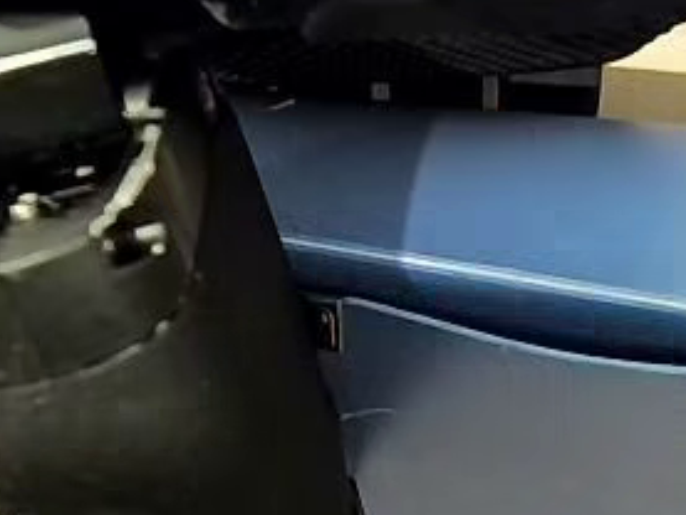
what depth is pixel (283, 350) at approximately 7.0 centimetres
Tell me which of pixel (387, 449) and pixel (248, 446) sits nearer to the lens. pixel (248, 446)
what depth is pixel (112, 377) at approximately 5.8 centimetres
